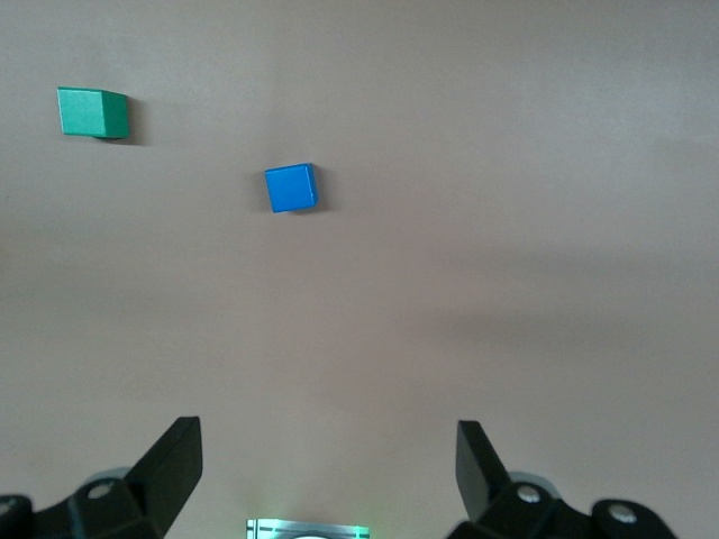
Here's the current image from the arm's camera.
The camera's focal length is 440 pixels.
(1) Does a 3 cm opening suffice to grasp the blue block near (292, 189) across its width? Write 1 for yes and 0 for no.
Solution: 0
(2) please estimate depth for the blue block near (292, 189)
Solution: It's roughly 494 mm from the lens.
